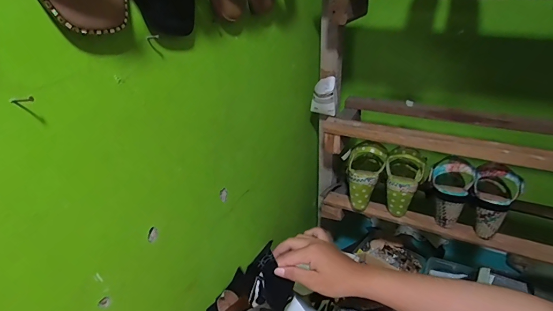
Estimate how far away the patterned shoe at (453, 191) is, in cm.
71.2
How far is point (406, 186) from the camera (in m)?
0.70
